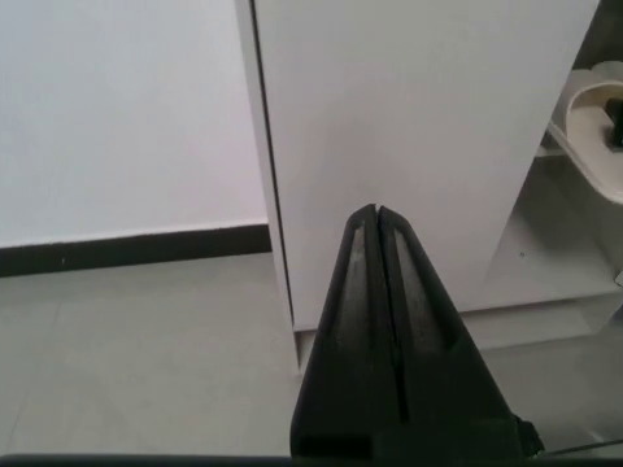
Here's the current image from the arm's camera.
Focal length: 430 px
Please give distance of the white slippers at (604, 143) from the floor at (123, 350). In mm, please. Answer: around 593 mm
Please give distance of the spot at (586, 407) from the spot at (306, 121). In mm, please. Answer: around 518 mm
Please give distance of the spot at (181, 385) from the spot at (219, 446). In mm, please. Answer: around 93 mm
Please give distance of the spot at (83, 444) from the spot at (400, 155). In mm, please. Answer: around 487 mm
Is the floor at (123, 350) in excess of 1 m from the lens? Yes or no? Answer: no
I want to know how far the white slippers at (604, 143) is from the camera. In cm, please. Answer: around 33.9 cm
